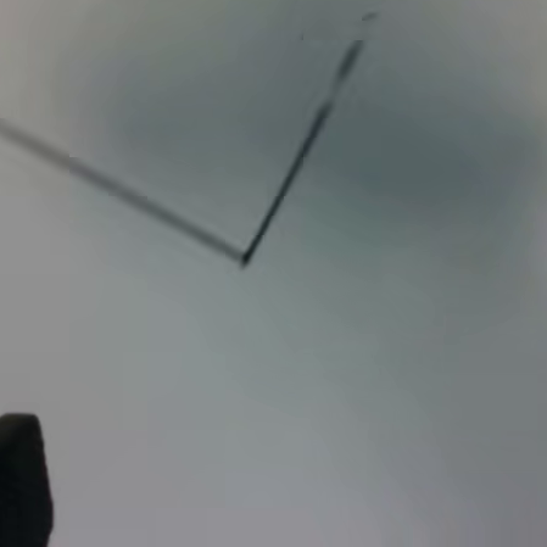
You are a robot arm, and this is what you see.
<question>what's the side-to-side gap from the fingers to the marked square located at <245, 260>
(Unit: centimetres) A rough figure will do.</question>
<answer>left 2 centimetres</answer>
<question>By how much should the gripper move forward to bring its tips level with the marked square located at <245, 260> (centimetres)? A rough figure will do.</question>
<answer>roughly 11 centimetres</answer>
